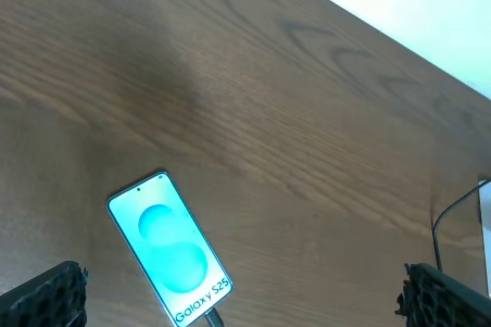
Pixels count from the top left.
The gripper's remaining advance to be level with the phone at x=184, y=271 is 196 millimetres.
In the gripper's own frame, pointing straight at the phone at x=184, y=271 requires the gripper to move down.
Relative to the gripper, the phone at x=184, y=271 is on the left.
